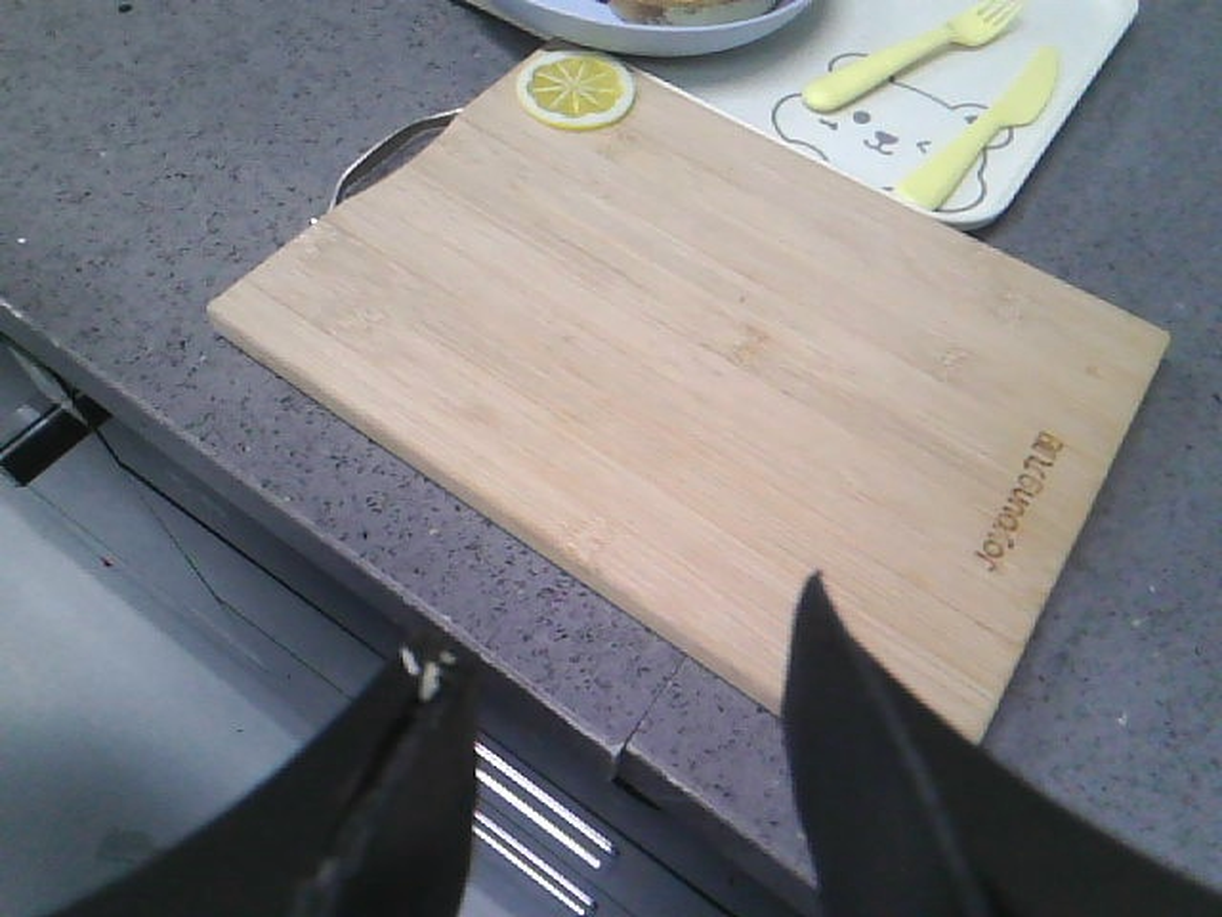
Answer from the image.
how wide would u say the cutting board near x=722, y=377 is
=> 32.6 cm
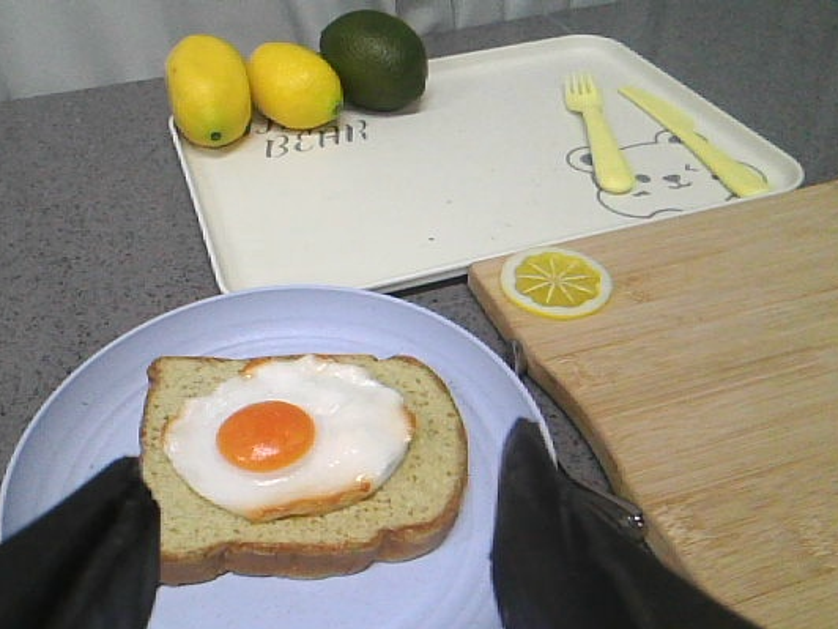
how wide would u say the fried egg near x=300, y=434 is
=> 9.2 cm
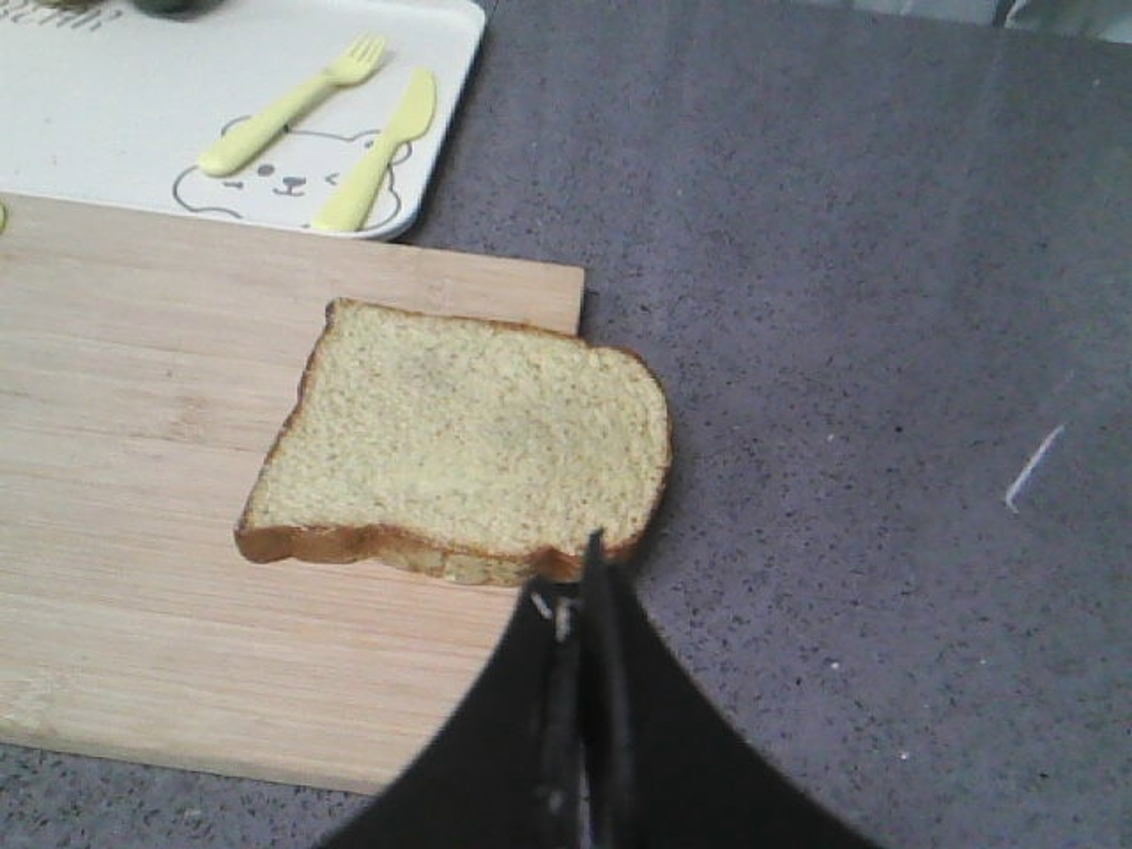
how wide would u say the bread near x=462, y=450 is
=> 13.9 cm
